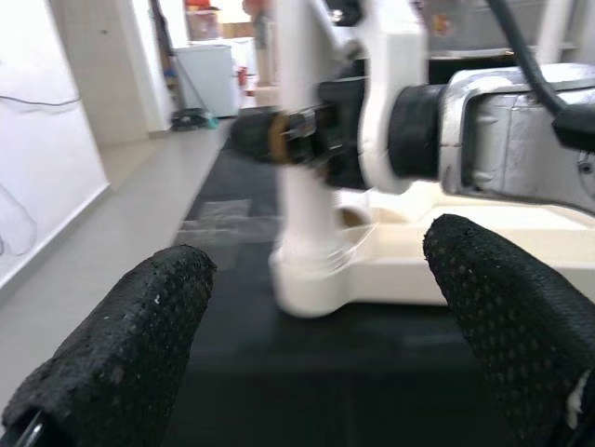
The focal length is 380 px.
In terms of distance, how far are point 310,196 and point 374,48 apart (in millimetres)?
95

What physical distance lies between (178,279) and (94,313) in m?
0.018

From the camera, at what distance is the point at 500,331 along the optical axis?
0.234ft

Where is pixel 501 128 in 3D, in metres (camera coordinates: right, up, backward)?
(0.080, 0.037, -0.149)

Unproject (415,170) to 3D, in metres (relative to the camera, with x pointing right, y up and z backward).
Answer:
(0.053, 0.024, -0.173)

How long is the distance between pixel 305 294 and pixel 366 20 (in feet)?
0.551

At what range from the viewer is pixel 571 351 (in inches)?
2.23

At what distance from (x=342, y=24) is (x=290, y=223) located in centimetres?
12.6

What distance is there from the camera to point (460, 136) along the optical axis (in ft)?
0.507

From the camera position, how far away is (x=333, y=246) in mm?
261

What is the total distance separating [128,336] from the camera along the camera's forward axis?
0.201 ft

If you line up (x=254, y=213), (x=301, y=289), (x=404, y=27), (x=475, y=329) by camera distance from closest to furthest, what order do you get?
(x=475, y=329), (x=404, y=27), (x=301, y=289), (x=254, y=213)

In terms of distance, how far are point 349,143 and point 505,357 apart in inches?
5.30

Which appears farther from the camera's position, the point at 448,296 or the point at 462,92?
the point at 462,92

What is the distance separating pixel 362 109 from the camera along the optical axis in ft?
0.595

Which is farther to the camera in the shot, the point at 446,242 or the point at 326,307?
the point at 326,307

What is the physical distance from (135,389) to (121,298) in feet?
0.054

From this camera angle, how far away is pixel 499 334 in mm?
72

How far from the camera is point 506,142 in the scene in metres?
0.149

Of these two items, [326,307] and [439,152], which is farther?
[326,307]

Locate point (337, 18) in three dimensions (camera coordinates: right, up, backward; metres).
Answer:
(0.018, 0.098, -0.181)

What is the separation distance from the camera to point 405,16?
6.91 inches

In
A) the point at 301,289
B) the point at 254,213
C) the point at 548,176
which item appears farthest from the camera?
the point at 254,213
